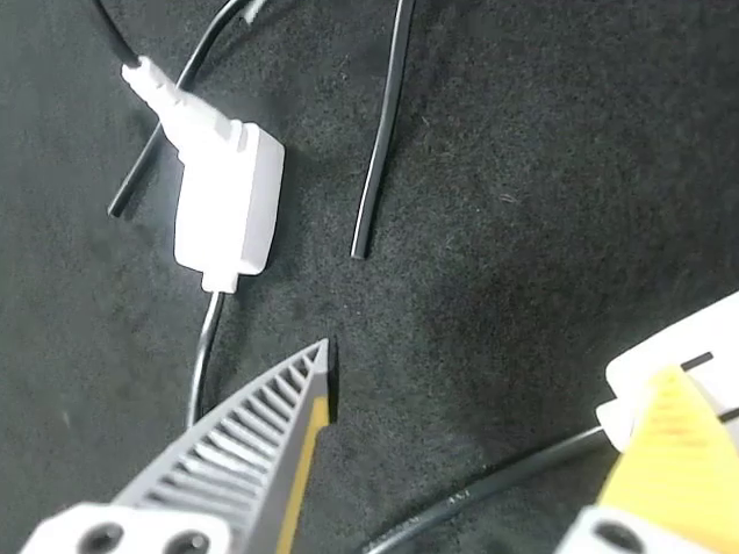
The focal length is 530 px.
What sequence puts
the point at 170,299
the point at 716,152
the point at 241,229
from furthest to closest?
the point at 170,299 → the point at 241,229 → the point at 716,152

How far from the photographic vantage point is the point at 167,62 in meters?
0.226

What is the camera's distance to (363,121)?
0.606 feet

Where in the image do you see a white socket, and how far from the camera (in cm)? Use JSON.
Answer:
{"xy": [666, 353], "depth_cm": 13.1}

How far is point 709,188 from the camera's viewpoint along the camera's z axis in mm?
144

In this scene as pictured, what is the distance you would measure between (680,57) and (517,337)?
0.297ft

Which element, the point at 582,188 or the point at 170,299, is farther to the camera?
the point at 170,299

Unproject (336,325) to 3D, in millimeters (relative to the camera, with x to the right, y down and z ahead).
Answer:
(-12, 17, 186)

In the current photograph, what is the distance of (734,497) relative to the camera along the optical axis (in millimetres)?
78

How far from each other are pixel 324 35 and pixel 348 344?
0.368 ft

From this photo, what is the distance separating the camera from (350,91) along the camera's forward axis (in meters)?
0.187

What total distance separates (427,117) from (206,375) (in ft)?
0.425

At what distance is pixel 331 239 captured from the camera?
0.188 m

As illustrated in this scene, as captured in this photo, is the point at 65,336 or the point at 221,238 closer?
the point at 221,238

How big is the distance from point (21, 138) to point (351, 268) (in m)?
0.212

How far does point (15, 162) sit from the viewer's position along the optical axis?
0.906 feet

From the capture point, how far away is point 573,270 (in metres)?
0.156

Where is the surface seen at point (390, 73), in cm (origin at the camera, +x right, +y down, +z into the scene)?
(0.7, -6.8, 17.6)
